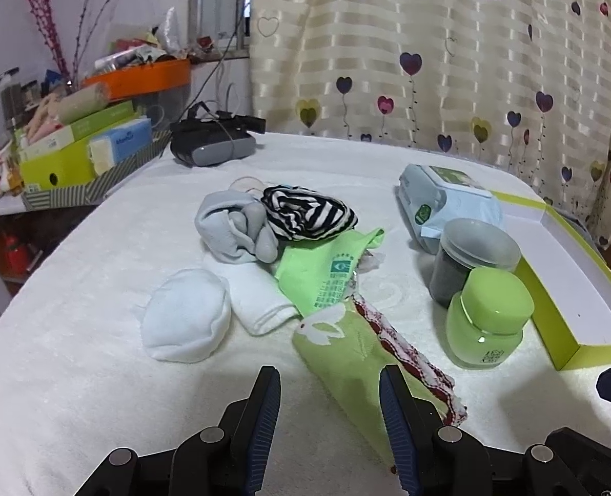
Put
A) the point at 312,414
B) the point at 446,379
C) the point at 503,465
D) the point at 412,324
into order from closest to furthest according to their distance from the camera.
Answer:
the point at 503,465 → the point at 446,379 → the point at 312,414 → the point at 412,324

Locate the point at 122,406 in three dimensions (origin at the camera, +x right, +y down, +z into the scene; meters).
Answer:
(-0.122, 0.097, 0.161)

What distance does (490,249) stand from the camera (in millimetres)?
221

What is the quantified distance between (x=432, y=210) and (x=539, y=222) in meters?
0.25

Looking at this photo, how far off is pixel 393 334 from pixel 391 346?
1.2 cm

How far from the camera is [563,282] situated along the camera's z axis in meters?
0.27

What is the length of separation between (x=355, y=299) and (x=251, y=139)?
16.78 inches

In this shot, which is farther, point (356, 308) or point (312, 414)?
point (356, 308)

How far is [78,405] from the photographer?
15.5 centimetres

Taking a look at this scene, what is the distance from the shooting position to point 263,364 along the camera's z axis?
0.20 m

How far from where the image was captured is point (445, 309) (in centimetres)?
24.1

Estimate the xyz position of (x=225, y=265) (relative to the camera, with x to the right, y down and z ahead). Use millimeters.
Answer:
(-63, 13, 245)

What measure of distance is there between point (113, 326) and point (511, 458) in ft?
0.87

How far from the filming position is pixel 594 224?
0.76 m

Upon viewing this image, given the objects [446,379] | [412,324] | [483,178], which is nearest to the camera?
[446,379]

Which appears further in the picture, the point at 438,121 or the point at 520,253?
the point at 438,121

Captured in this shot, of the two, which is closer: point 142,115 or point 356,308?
point 356,308

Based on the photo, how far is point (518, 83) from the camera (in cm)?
61.5

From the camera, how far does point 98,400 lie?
0.16 meters

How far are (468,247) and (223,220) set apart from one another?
18.4cm

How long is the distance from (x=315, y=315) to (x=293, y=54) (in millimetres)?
678

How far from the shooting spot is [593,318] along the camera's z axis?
22.5 centimetres

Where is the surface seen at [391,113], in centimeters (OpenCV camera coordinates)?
(21.7, -36.0, 75.6)
